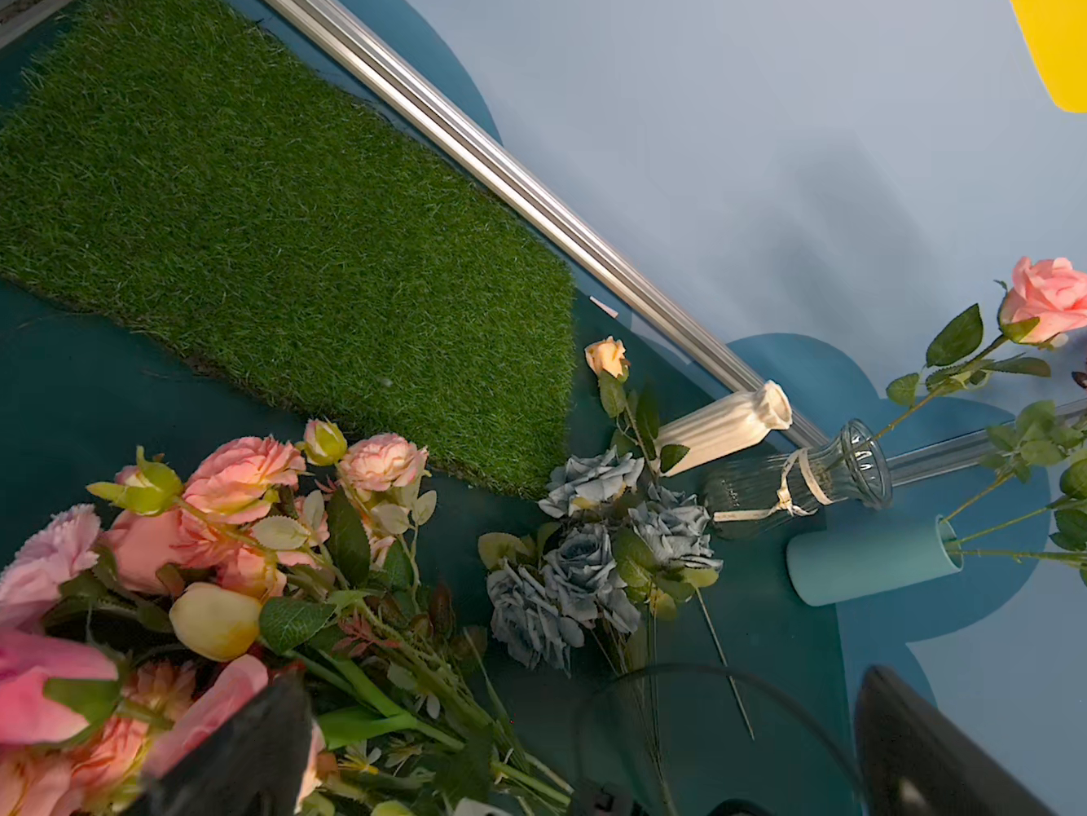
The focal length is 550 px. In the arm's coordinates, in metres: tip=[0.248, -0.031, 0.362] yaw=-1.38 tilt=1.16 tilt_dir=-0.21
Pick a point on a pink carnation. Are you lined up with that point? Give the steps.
Pink carnation: at (57, 556)
Where the gripper would land if it went straight down: (187, 702)
Gap right in the picture ≈ -0.080 m
Gap up in the picture ≈ 0.046 m
Picture right, in the arm's axes = (cos(yaw), sin(yaw)) = (cos(-1.38), sin(-1.38)) = (0.190, -0.982)
Picture up, in the arm's axes = (-sin(yaw), cos(yaw)) = (0.982, 0.190)
Move = gap right × picture right + gap up × picture up = -0.080 × (0.190, -0.982) + 0.046 × (0.982, 0.190) = (0.030, 0.087) m
Target = tip + move = (0.248, -0.031) + (0.030, 0.087) = (0.278, 0.056) m
Distance to move = √(0.030² + 0.087²) = 0.092 m
Lined up (within 0.02 m)? 0.092 ≥ 0.02, so no
